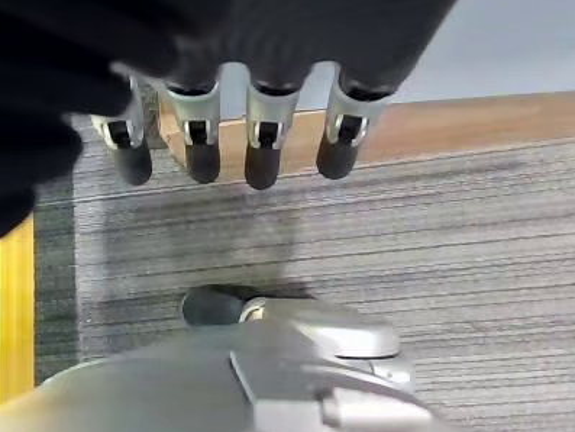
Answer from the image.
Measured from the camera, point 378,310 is 61.6cm away.
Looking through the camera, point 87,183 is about 61.7cm away.
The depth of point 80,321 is 59.3cm.
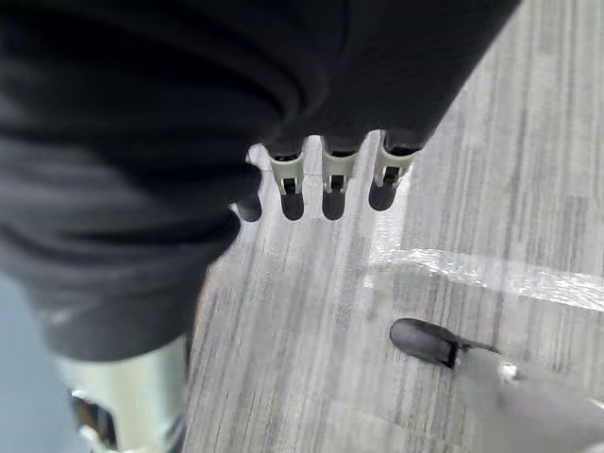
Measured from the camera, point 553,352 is 49.4cm away.
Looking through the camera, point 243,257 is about 69.5cm away.
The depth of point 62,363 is 7.3cm.
